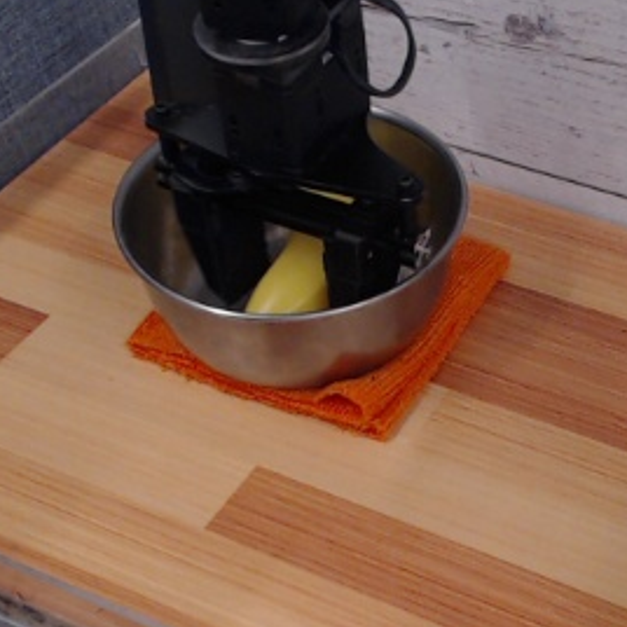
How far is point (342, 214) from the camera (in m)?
0.460
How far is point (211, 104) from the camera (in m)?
0.472
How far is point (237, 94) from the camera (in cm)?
43.2
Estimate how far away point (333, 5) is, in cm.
43.2
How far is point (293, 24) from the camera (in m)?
0.410
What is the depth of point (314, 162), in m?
0.449
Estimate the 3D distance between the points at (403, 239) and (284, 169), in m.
0.043
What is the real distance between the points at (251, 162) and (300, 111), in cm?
2.8
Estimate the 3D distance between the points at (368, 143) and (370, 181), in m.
0.020
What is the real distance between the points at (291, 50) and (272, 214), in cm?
7.2
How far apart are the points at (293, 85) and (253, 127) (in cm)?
2.3
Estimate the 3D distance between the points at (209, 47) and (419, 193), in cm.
7.5
